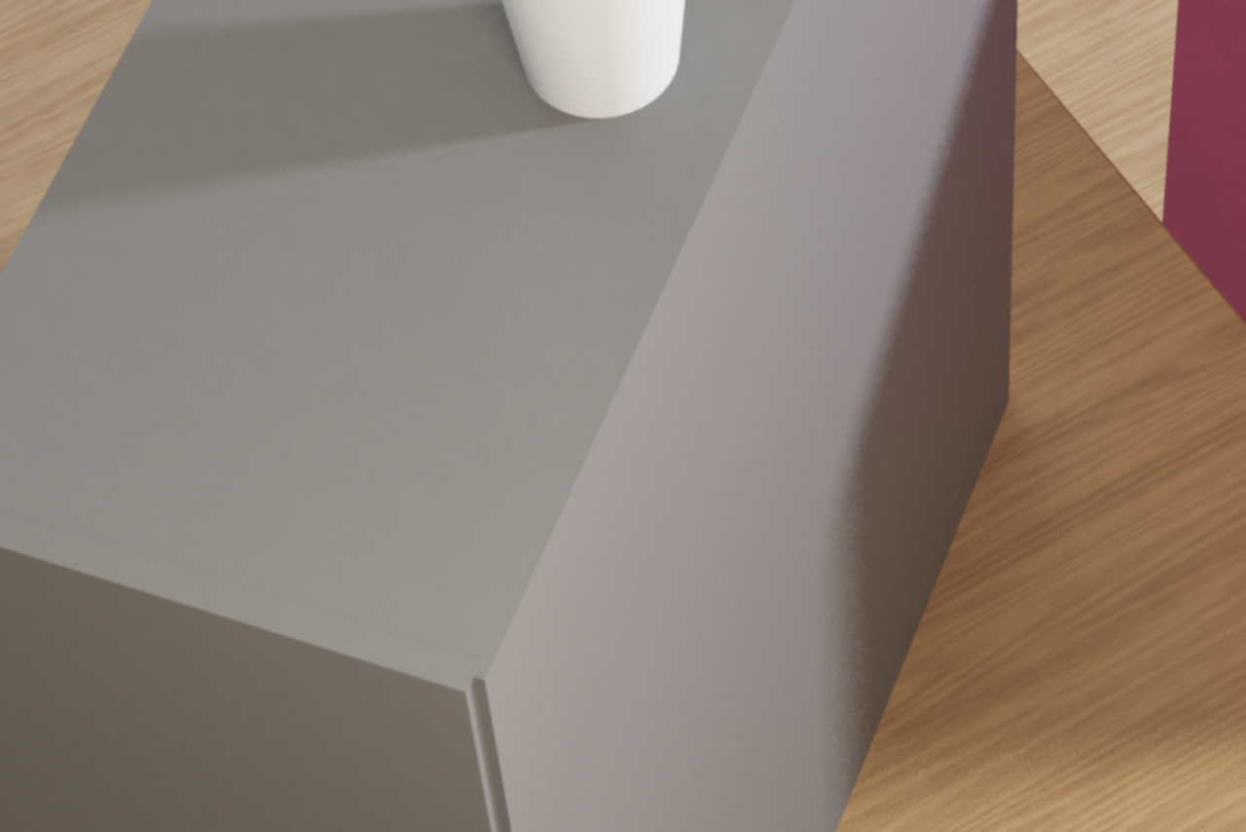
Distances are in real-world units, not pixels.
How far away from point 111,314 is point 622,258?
152 millimetres

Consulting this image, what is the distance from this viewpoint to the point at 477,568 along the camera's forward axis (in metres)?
1.244

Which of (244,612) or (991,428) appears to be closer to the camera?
(244,612)

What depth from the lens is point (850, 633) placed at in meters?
1.722

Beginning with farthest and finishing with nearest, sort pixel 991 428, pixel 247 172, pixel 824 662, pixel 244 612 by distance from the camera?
pixel 991 428 → pixel 824 662 → pixel 247 172 → pixel 244 612

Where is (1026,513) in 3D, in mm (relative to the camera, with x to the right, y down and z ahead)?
(174, 42, 1892)

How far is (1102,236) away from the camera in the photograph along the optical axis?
1.969 meters

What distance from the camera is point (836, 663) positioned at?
1.713 m

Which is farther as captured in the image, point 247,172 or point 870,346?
point 870,346

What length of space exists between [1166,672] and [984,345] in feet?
0.521

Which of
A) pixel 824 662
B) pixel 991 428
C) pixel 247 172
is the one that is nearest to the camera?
pixel 247 172

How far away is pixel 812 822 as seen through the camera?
1.757 metres

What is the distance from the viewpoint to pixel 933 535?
72.31 inches

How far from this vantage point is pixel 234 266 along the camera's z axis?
4.287 ft

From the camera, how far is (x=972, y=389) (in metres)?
1.830

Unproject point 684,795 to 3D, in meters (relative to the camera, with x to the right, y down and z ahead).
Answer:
(0.021, 0.131, 1.515)

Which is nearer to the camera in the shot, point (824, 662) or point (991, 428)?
point (824, 662)

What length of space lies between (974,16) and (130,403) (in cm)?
45.6

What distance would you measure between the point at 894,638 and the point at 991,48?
27.9cm

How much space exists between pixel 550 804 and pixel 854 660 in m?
0.426

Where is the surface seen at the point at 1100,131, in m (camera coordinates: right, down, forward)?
(0.311, -0.185, 2.857)

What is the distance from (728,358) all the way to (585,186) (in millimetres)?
105

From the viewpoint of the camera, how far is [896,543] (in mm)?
1761
